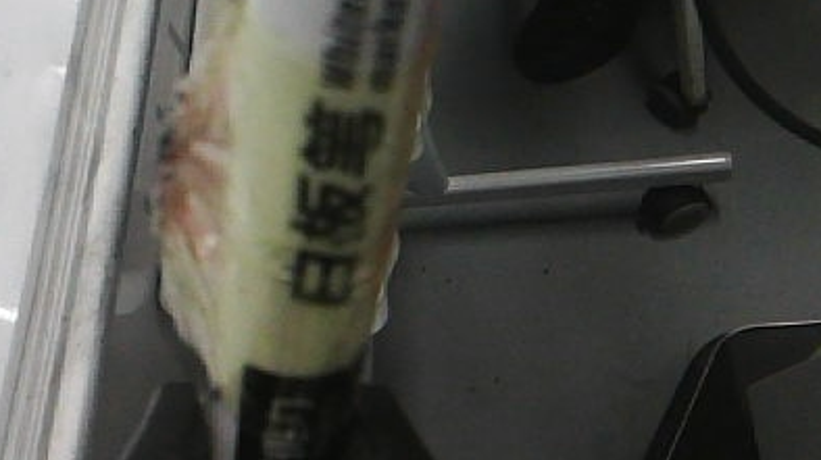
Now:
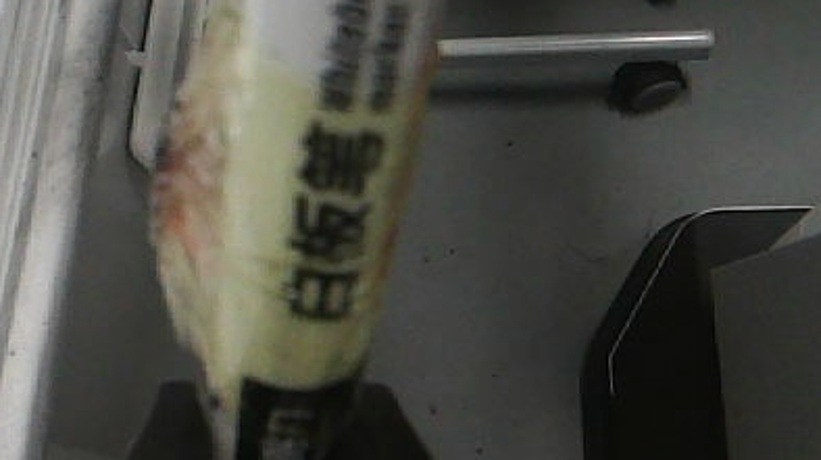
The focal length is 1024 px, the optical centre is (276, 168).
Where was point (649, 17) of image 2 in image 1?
[670, 143]
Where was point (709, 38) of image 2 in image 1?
[729, 161]
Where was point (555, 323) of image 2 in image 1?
[605, 449]
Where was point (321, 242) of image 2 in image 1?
moved
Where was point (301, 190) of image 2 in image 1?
moved
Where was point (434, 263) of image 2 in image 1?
[480, 392]
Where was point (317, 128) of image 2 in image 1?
moved
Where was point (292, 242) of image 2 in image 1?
moved
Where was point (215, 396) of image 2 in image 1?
on the gripper
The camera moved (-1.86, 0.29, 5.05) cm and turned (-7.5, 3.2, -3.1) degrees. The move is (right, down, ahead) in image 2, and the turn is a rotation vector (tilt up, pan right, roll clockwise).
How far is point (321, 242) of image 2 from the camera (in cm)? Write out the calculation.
Same point in image 1: it moved, so can't triangulate
Estimated depth: about 8.0 cm
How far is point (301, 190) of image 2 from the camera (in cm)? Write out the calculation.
Same point in image 1: it moved, so can't triangulate
Estimated depth: about 7.7 cm
